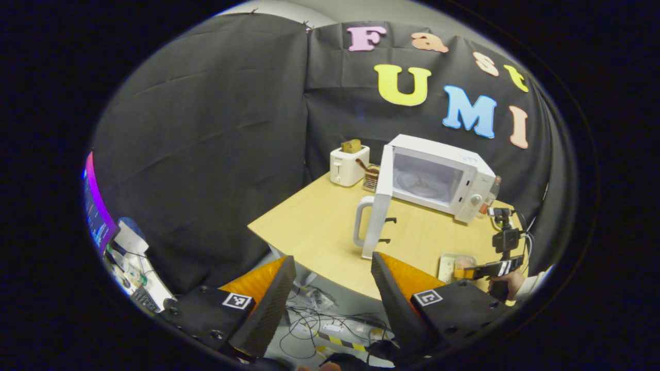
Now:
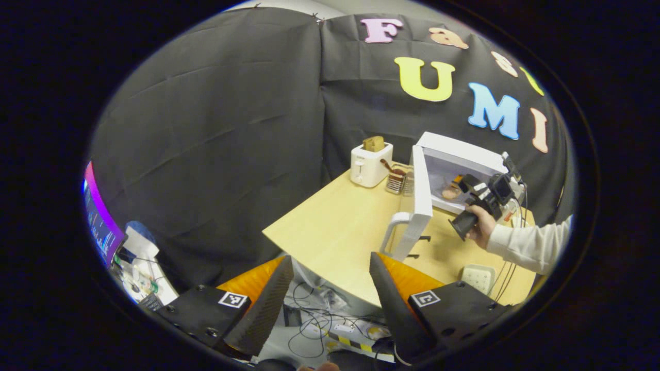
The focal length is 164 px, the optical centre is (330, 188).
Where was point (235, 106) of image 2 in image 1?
[225, 111]
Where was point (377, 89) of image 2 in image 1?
[356, 96]
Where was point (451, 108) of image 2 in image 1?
[426, 112]
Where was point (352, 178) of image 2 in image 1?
[332, 178]
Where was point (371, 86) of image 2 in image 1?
[351, 93]
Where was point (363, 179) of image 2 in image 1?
[341, 179]
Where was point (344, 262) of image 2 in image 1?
[322, 250]
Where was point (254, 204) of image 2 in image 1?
[240, 205]
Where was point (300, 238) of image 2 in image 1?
[281, 231]
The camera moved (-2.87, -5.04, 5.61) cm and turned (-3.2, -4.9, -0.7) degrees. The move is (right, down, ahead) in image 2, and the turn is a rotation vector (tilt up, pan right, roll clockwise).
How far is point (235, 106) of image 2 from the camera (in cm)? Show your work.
Same point in image 1: (225, 111)
Lens distortion: too large to triangulate
Depth by eye ≈ 59.2 cm
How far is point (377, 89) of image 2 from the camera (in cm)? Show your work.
Same point in image 1: (356, 96)
Lens distortion: too large to triangulate
Depth by eye ≈ 81.5 cm
